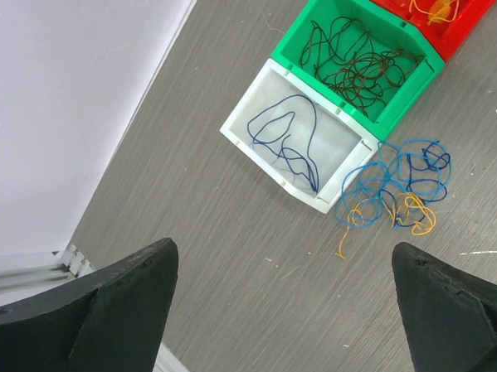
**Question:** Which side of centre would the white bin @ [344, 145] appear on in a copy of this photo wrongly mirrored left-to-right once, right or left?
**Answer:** Left

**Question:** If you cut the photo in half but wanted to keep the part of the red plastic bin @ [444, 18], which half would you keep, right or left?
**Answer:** Right

